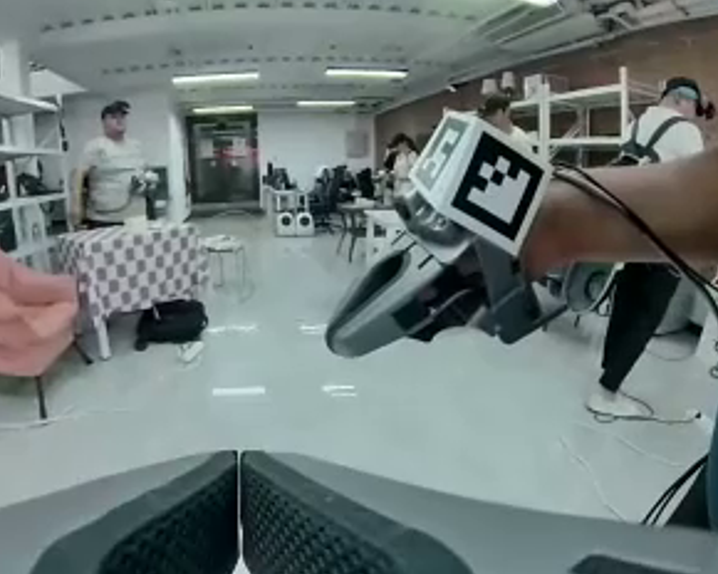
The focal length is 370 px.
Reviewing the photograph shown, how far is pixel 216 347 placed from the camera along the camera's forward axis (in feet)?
8.289

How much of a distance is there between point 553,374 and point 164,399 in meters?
2.544

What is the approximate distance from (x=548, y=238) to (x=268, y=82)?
20.914ft

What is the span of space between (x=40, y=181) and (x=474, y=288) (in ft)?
14.377

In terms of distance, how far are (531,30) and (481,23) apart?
684mm

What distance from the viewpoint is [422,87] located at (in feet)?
20.919

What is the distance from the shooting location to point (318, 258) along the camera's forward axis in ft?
17.155

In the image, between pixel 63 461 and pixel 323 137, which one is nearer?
pixel 63 461

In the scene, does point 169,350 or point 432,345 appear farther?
point 432,345

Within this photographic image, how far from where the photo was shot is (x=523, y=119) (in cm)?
523.5

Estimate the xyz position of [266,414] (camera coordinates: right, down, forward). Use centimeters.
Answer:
(-47.0, 69.2, 191.1)

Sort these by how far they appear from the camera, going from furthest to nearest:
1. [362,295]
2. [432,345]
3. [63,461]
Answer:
[432,345]
[63,461]
[362,295]

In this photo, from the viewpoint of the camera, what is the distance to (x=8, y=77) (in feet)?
8.542

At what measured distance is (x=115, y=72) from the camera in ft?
15.368

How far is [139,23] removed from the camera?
3.323 m

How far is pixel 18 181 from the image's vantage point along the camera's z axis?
2857 millimetres

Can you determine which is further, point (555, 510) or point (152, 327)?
point (152, 327)

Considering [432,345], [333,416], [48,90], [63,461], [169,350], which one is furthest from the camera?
[48,90]

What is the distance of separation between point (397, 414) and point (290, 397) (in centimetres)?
60.0

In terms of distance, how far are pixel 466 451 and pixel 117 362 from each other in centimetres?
217.0

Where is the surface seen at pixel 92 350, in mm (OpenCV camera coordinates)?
(-1871, 483, 2205)

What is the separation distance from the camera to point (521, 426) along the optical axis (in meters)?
2.049

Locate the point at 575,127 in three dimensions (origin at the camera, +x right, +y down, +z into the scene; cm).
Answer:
(271.9, -186.6, 435.9)
